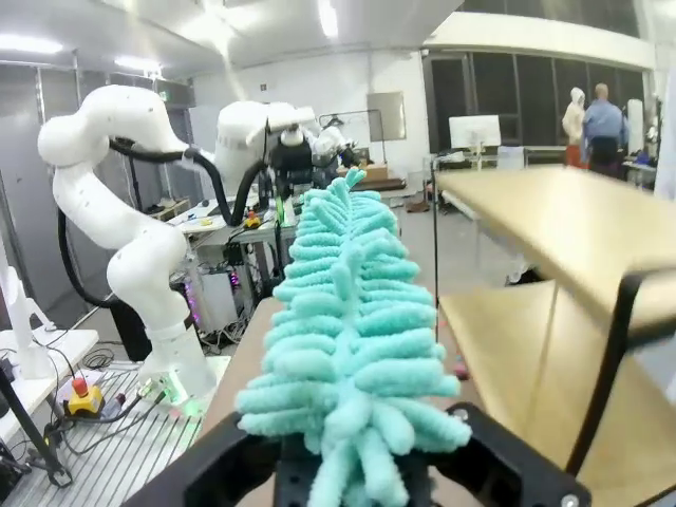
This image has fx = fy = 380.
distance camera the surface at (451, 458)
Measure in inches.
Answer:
Approximately 3.6 inches.
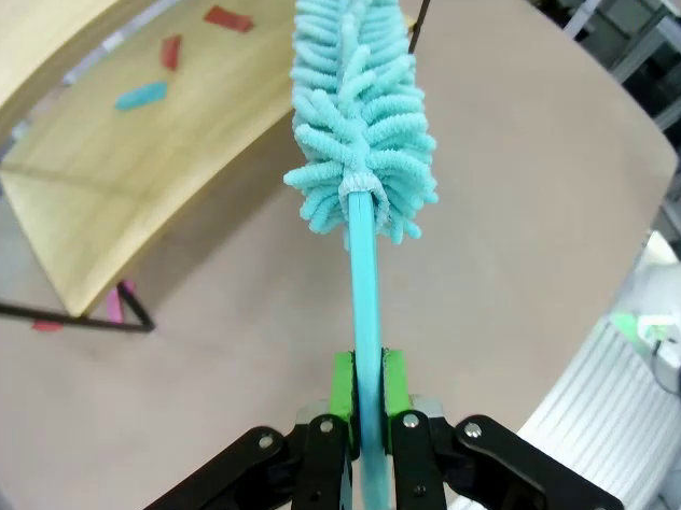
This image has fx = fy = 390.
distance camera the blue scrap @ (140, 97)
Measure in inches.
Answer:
Approximately 11.5 inches.
